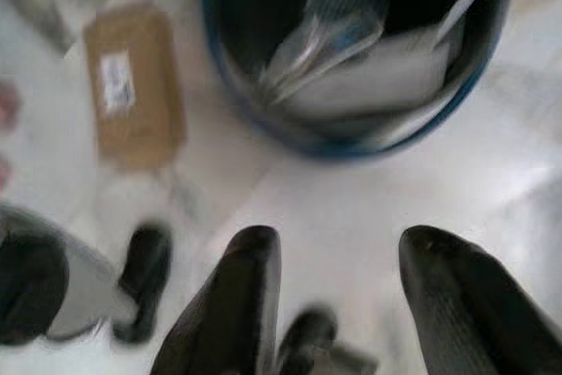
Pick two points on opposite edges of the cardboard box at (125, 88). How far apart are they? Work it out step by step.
Real span ~ 14.4 cm
Opposite edges: (92, 93), (178, 82)
Span in the image = sqrt((178 - 92)**2 + (93 - 82)**2) = 87 px
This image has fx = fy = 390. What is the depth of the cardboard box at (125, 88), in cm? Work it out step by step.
Depth = focal length * real span / span in the image = 390 * 14.4 / 87 = 64.6 cm
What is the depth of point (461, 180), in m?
0.621
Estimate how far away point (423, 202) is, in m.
0.620
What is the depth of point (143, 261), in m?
0.580
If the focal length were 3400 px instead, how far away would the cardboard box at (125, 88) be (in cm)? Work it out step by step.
Depth = focal length * real span / span in the image = 3400 * 14.4 / 87 = 562.8 cm
